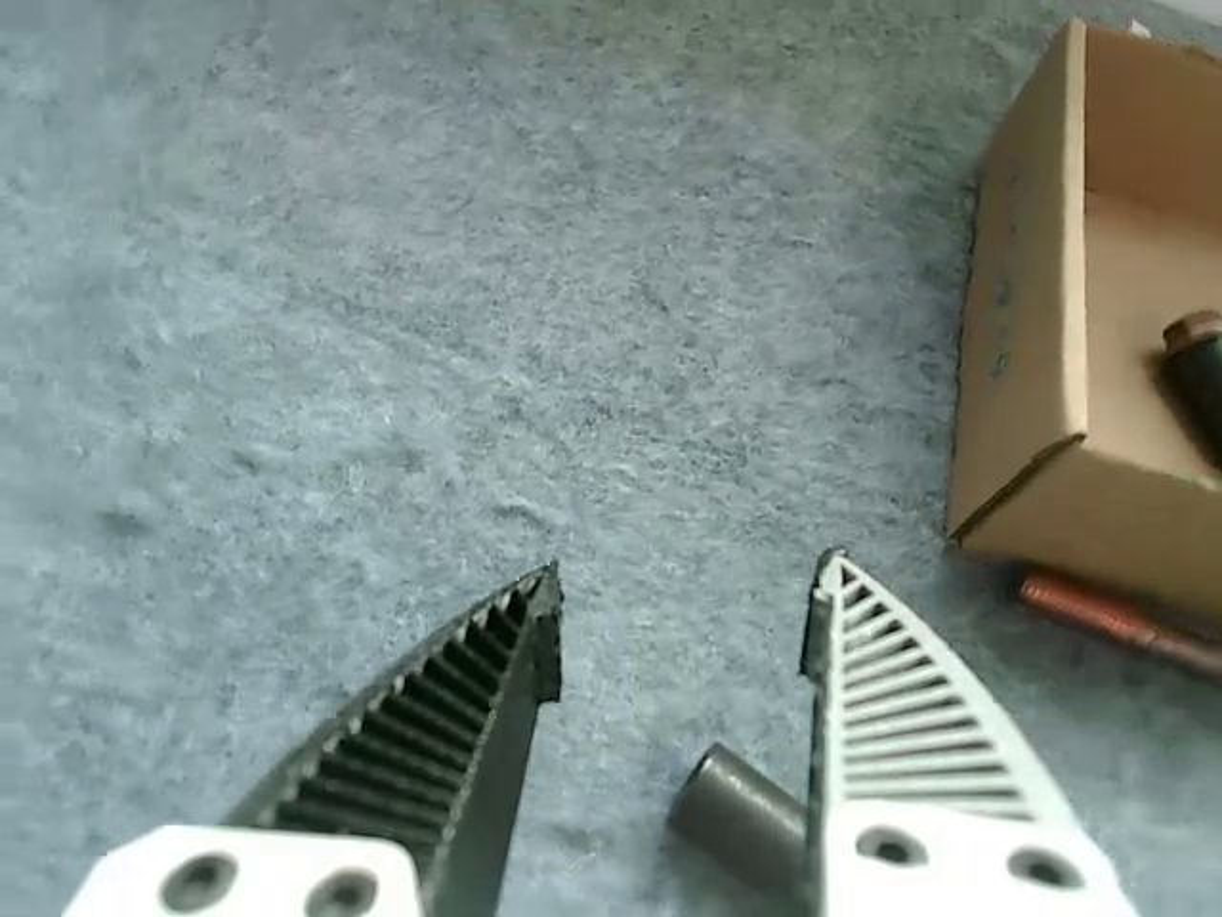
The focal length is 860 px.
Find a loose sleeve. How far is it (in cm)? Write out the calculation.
Position in the image: (734, 812)
Opposite edges: (723, 862), (778, 786)
Size in the image = sqrt((778 - 723)^2 + (862 - 786)^2) = 94 px
Physical size ≈ 1.7 cm
Distance = focal length * physical size / size in the image = 860 * 1.7 / 94 = 15.6 cm
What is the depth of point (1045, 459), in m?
0.173
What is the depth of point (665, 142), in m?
0.272
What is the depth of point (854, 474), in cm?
21.6
